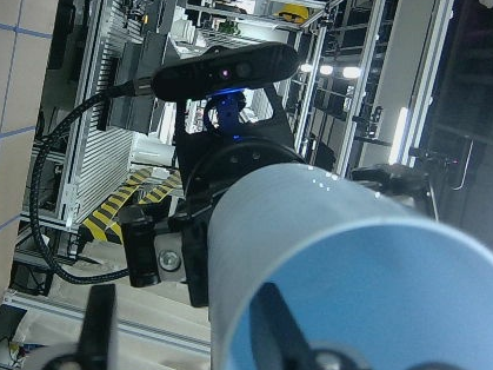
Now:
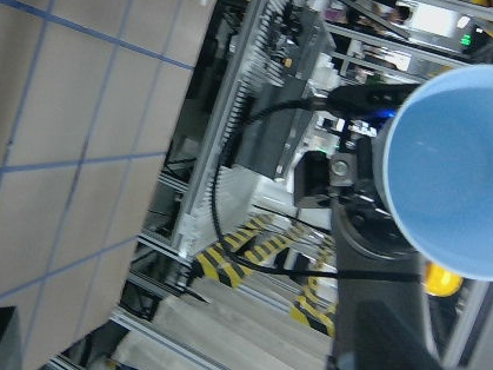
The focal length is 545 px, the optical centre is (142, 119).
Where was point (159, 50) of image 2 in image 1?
[12, 21]
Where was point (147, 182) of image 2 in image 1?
[20, 159]
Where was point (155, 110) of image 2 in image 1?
[18, 84]
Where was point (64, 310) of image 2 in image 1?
out of view
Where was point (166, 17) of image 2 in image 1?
out of view
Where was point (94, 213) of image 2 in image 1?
out of view
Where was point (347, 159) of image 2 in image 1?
moved
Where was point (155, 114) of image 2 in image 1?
[19, 89]
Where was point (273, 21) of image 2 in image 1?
out of view
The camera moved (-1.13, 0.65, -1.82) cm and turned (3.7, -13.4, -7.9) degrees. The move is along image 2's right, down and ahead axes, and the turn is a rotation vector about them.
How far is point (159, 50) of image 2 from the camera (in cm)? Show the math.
In image 1: (12, 21)
Lens distortion: small
With the camera's turn undone = (12, 21) rotated by (-3.7, 13.4, 7.9) degrees = (154, 51)
Shift in x = 154 - 159 = -5 px, too small to triangulate
Depth by eye ≈ 119.9 cm
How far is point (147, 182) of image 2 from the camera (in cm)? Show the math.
In image 1: (20, 159)
Lens distortion: small
With the camera's turn undone = (20, 159) rotated by (-3.7, 13.4, 7.9) degrees = (142, 185)
Shift in x = 142 - 147 = -5 px, too small to triangulate
Depth by eye ≈ 144.0 cm
